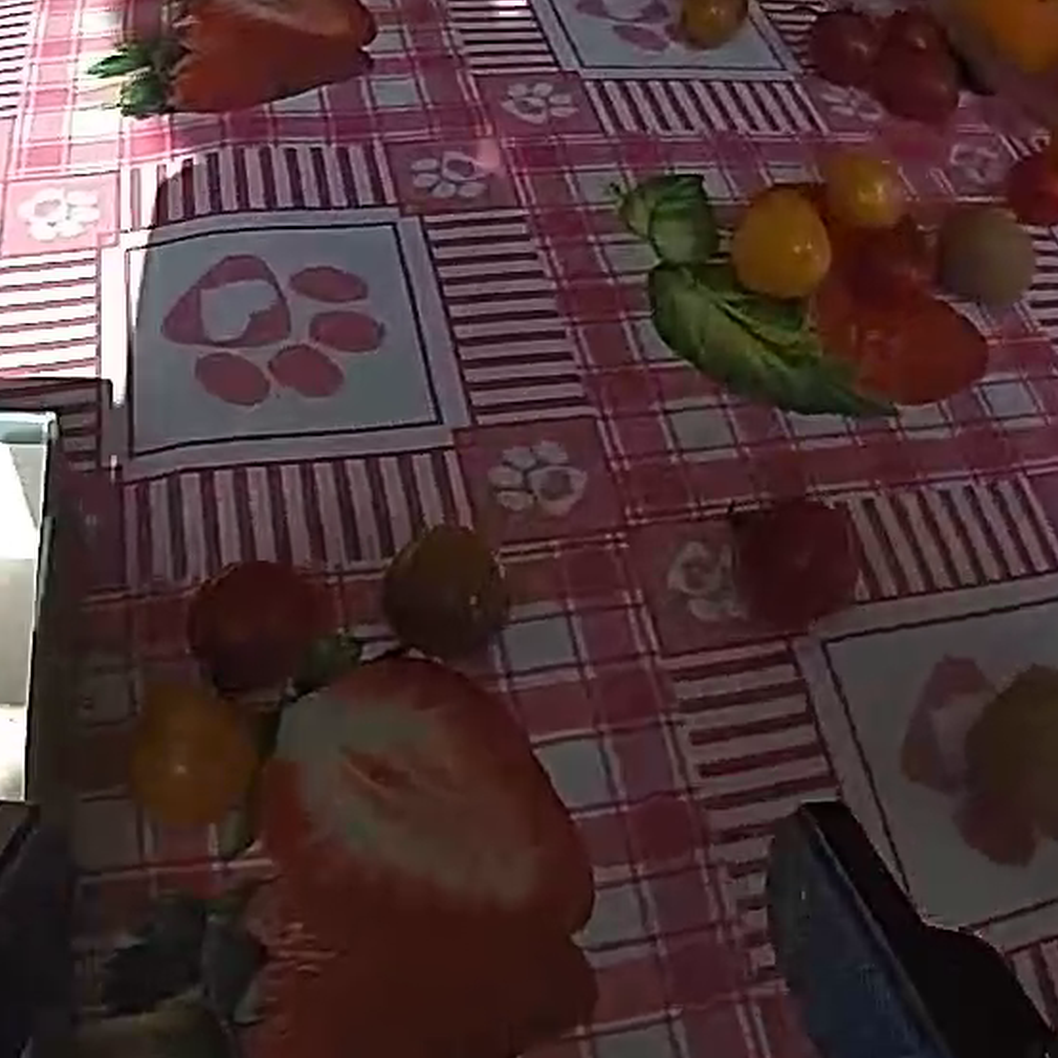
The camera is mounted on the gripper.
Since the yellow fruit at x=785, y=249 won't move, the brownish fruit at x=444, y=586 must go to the right in the image to meet it.
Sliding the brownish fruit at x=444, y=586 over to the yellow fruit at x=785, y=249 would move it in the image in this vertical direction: up.
